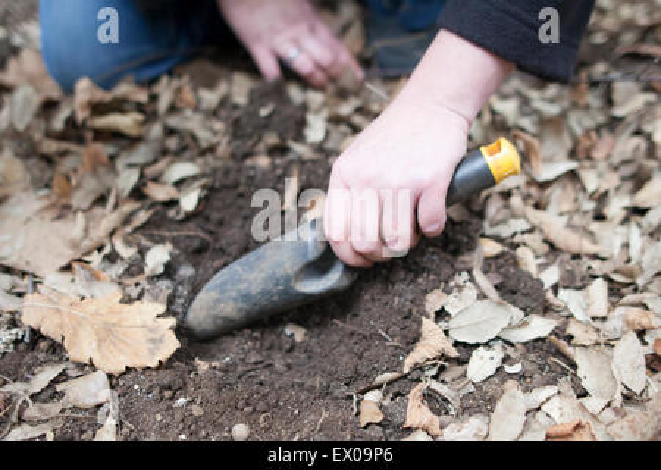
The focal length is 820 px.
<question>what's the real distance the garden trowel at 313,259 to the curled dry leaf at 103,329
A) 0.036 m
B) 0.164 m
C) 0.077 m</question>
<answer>B</answer>
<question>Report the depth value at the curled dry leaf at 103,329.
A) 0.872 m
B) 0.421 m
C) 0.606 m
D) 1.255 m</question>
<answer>C</answer>
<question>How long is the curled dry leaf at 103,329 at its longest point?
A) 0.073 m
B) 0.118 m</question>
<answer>B</answer>
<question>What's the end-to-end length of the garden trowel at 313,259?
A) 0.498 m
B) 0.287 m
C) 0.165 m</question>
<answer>B</answer>
